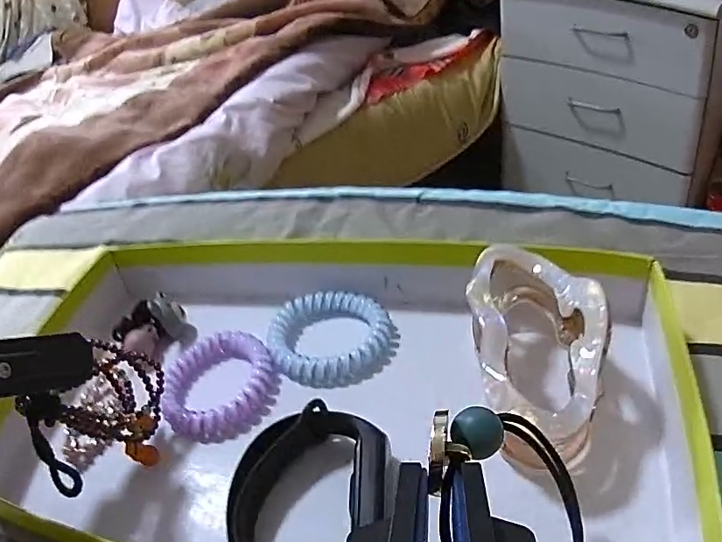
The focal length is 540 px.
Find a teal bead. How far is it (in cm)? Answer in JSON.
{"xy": [470, 434], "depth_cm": 12.7}
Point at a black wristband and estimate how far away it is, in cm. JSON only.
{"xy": [297, 493], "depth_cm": 18.1}
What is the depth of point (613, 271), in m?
0.224
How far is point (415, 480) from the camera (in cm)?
11.0
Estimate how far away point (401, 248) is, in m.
0.235
